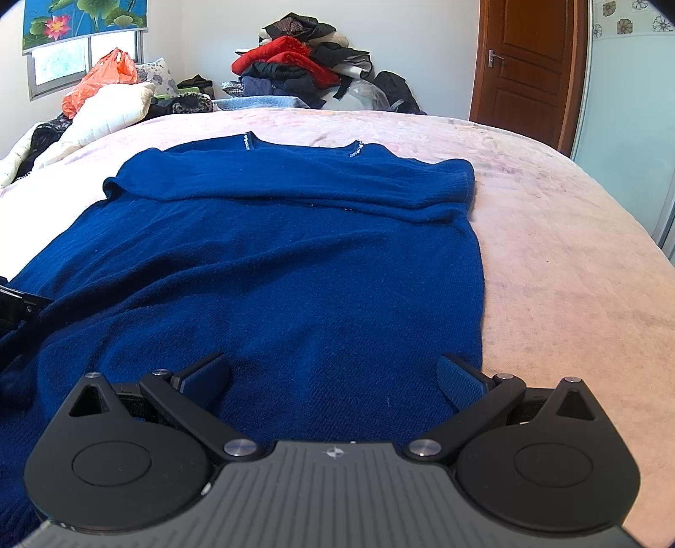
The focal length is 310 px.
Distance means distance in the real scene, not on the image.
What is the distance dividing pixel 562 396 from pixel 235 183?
0.31m

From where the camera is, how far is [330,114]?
69.3 cm

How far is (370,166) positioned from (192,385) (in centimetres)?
28.4

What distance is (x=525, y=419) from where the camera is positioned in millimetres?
78

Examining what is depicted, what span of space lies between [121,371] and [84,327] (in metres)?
0.05

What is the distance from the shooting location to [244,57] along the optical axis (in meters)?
1.61

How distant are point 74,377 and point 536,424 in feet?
0.64

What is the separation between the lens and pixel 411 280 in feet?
0.61

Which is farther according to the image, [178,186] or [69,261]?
[178,186]

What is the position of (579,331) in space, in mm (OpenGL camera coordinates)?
(157, -31, -155)

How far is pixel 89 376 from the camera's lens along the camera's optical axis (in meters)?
0.07

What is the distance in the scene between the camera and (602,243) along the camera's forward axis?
240 mm

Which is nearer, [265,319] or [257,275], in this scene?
[265,319]

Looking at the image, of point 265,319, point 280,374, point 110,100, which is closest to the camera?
point 280,374

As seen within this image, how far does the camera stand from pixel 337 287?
18.1 centimetres

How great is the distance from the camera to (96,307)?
0.528 feet

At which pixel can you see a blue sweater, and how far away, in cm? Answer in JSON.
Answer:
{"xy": [295, 186], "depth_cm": 27.9}

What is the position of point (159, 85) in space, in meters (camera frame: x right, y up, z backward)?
(-1.317, 1.502, -1.757)
